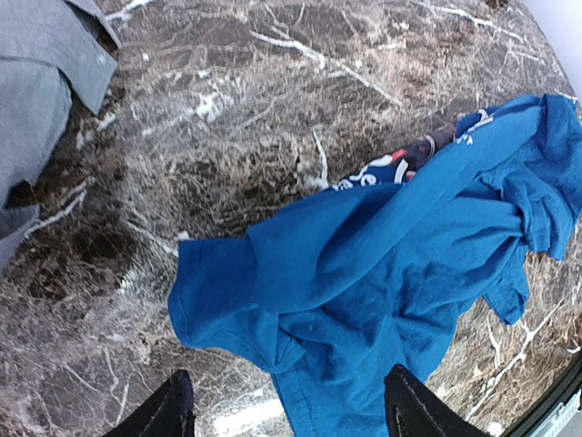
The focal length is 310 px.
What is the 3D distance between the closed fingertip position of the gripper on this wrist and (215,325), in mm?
98

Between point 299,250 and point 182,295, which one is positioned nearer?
point 299,250

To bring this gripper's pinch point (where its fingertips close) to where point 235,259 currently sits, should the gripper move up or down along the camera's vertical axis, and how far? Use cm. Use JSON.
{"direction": "up", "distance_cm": 2.9}

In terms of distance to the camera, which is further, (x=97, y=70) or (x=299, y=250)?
(x=97, y=70)

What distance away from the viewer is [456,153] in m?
0.222

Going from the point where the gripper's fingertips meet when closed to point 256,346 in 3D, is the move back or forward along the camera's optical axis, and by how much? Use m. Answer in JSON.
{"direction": "forward", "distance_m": 0.101}

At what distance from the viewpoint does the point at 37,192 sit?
21.1 cm

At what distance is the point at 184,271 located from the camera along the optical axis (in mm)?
212

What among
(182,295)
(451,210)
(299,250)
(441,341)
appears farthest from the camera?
(451,210)

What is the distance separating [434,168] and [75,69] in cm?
27.8

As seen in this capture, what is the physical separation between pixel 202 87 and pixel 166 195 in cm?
10.0

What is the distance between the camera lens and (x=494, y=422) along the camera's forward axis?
264 mm

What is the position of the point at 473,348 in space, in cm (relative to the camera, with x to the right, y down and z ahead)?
(20.1, 13.6, 26.9)

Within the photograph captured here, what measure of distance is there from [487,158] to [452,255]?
11.1 centimetres

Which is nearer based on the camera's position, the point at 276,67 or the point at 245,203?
the point at 245,203

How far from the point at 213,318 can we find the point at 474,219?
0.825ft

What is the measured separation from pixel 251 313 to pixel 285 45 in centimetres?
24.5

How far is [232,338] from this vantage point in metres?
0.206

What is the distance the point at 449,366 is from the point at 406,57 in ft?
1.101

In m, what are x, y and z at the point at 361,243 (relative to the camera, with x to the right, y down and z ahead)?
(0.047, 0.014, 0.184)

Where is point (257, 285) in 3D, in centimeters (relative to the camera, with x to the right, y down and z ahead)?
(-1.4, 3.6, 16.6)

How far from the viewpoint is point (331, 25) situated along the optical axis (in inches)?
11.39

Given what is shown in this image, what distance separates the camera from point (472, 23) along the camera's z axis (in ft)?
1.145

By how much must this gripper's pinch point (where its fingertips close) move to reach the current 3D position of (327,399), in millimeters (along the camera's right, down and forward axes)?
(35, 95, 136)

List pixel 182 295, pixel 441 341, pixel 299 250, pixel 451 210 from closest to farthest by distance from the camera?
pixel 299 250, pixel 182 295, pixel 441 341, pixel 451 210

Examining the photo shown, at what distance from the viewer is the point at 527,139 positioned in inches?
11.99

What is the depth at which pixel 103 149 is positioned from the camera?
0.747 ft
